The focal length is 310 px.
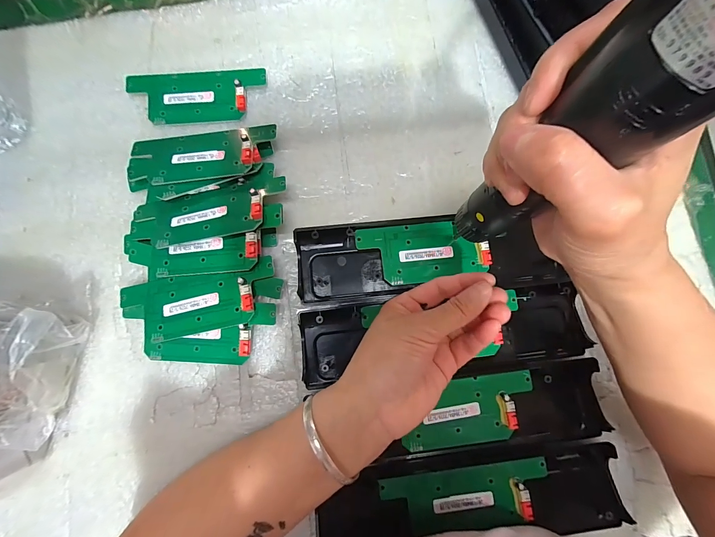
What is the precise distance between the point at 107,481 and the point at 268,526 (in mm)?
172

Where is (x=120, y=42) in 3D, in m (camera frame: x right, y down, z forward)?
(-0.247, -0.235, 0.321)

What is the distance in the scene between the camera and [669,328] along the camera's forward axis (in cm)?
16.1

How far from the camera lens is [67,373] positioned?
26.2cm

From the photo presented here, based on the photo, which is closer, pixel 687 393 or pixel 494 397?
pixel 687 393

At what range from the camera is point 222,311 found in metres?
0.26

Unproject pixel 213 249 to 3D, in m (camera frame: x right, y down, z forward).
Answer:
(-0.125, -0.016, 0.268)

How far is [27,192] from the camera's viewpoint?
0.954 feet

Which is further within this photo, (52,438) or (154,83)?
(154,83)

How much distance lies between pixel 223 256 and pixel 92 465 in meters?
0.21

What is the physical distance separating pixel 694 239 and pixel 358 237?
0.33m

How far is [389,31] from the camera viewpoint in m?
0.33

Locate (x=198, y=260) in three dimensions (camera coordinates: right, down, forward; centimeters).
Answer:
(-13.7, -0.7, 26.6)

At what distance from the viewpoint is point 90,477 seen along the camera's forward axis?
0.26 metres

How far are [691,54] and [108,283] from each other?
0.38 metres

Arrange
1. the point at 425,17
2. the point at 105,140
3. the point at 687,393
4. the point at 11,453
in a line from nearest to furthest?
the point at 687,393 < the point at 11,453 < the point at 105,140 < the point at 425,17

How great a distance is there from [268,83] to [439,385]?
1.061 ft

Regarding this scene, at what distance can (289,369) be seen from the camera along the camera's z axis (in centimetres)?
27.6

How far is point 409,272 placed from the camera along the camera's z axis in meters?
0.28

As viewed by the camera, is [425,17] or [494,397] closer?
[494,397]

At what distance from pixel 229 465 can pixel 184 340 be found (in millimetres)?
115

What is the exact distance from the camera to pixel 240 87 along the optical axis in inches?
12.04

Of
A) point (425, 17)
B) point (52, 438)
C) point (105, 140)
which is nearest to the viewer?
point (52, 438)
